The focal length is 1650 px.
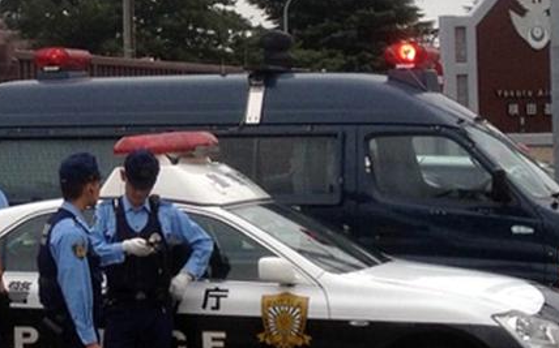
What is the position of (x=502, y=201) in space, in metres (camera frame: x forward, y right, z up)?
(10.80, 1.43, -0.18)

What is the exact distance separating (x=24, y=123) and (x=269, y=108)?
1821mm

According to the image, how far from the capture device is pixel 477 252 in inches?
427

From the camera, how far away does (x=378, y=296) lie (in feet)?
29.0

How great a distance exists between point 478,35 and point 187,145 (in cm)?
1572

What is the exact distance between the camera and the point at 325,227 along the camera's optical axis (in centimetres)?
983

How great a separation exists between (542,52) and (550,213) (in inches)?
588

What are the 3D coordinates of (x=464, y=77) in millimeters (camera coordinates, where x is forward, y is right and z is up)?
(25248, 2783, 1458)

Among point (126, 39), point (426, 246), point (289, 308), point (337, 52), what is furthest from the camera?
point (337, 52)

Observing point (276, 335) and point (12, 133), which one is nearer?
point (276, 335)

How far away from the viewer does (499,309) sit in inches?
343

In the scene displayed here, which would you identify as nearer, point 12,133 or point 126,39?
point 12,133

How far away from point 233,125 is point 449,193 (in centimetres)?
162

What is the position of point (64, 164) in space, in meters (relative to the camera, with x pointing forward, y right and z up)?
(7.69, -1.00, 0.04)

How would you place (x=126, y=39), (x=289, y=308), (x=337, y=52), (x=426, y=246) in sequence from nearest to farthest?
(x=289, y=308), (x=426, y=246), (x=126, y=39), (x=337, y=52)

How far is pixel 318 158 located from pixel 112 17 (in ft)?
108

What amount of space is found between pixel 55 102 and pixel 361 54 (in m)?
45.2

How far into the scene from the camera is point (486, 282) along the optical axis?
9179 mm

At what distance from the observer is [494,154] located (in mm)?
11121

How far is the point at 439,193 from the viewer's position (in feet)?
36.2

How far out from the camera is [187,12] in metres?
43.9

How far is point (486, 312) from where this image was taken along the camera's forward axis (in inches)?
342
